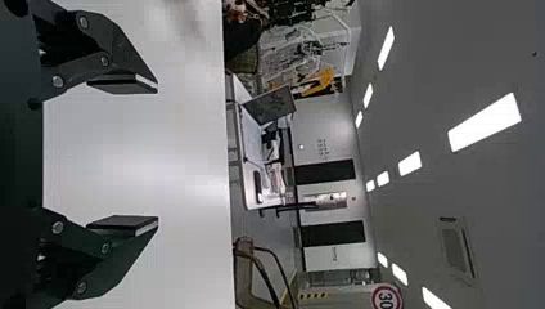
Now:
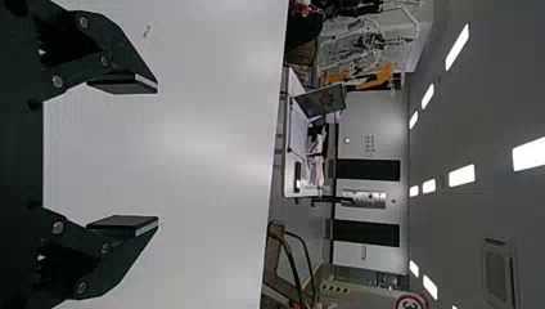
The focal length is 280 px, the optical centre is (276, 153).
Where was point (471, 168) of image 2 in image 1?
[416, 155]
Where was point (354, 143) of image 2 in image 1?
[308, 148]
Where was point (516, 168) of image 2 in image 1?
[453, 149]
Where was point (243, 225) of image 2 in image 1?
[203, 247]
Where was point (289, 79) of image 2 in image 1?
[235, 86]
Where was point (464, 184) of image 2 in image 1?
[413, 171]
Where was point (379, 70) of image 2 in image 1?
[321, 75]
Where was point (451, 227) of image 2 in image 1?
[409, 213]
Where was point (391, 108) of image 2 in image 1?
[337, 111]
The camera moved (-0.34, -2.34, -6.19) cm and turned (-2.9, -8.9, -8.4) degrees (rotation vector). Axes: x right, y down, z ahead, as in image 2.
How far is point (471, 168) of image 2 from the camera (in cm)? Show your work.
Match in image 1: (416, 155)
Lens distortion: small
Corrected for the turn = (416, 155) rotated by (2.9, 8.9, 8.4) degrees = (474, 166)
Shift in x = 474 - 471 = 3 px, too small to triangulate
Depth by eye ~ 434.7 cm
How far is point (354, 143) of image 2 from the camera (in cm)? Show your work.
Match in image 1: (308, 148)
Lens distortion: small
Corrected for the turn = (308, 148) rotated by (2.9, 8.9, 8.4) degrees = (355, 142)
Shift in x = 355 - 354 = 1 px, too small to triangulate
Depth by eye ~ 824.0 cm
